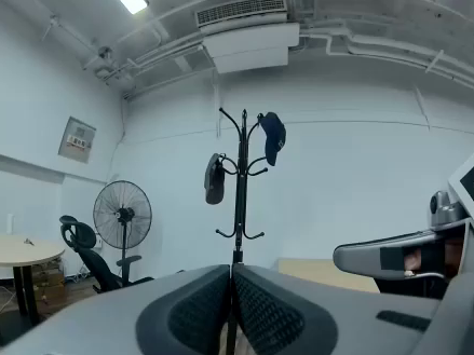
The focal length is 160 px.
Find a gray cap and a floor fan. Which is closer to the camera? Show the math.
Gray cap: at (213, 179), depth ~ 101.1 cm
Floor fan: at (121, 209), depth ~ 170.4 cm
Comparison: 101.1 < 170.4
Closer: gray cap
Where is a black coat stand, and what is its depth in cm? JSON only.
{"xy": [239, 195], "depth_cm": 85.3}
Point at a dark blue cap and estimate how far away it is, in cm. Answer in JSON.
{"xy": [273, 133], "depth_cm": 78.4}
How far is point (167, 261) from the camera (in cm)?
179.8
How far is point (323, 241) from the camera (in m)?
1.45
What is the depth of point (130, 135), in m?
2.37
